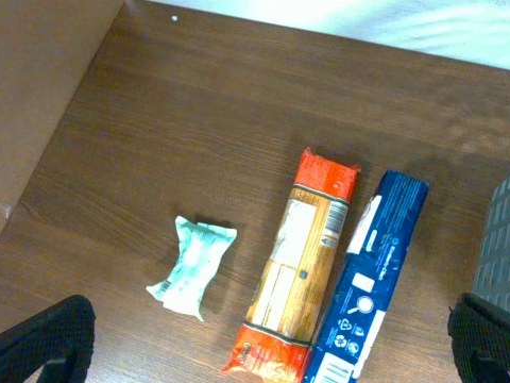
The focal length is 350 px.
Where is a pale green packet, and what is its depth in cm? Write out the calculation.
Location: (205, 239)
Edge pixels: (172, 310), (207, 223)
Span in pixels = √((207 − 172)² + (310 − 223)²) = 94 px
Actual span ≈ 11.7 cm
Distance = focal length × actual span ÷ span in pixels = 350 × 11.7 ÷ 94 = 43.6 cm
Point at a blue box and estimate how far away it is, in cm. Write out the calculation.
Location: (380, 240)
Edge pixels: (341, 273), (392, 292)
Span in pixels = √((392 − 341)² + (292 − 273)²) = 54 px
Actual span ≈ 5.8 cm
Distance = focal length × actual span ÷ span in pixels = 350 × 5.8 ÷ 54 = 37.6 cm
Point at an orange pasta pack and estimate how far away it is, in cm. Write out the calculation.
Location: (276, 331)
Edge pixels: (269, 260), (326, 281)
Span in pixels = √((326 − 269)² + (281 − 260)²) = 61 px
Actual span ≈ 7.5 cm
Distance = focal length × actual span ÷ span in pixels = 350 × 7.5 ÷ 61 = 43.0 cm
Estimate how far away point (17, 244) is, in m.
0.51
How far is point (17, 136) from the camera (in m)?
0.50
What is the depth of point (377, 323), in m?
0.37
